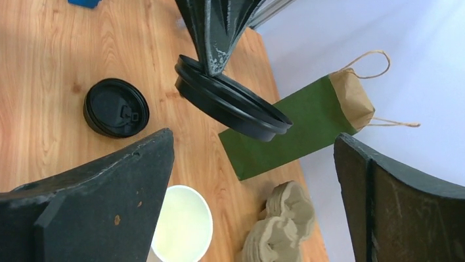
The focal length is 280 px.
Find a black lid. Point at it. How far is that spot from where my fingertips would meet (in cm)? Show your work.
Where the fingertips would meet: at (253, 136), depth: about 14.9 cm
Black lid: at (115, 104), depth: about 41.9 cm
Forward = object depth - fingertip depth = 41.9 - 14.9 = 27.0 cm
Right of the fingertips: about -21.7 cm
Down from the fingertips: about -1.5 cm
Total distance = sqrt(forward^2 + right^2 + down^2) = sqrt(27.0^2 + (-21.7)^2 + (-1.5)^2) = 34.7 cm
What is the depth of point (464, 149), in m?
0.616
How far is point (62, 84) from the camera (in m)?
0.389
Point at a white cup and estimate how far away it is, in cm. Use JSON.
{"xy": [182, 235], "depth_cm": 31.6}
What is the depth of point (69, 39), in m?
0.426
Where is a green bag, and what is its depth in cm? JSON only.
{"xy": [328, 108], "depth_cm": 47.4}
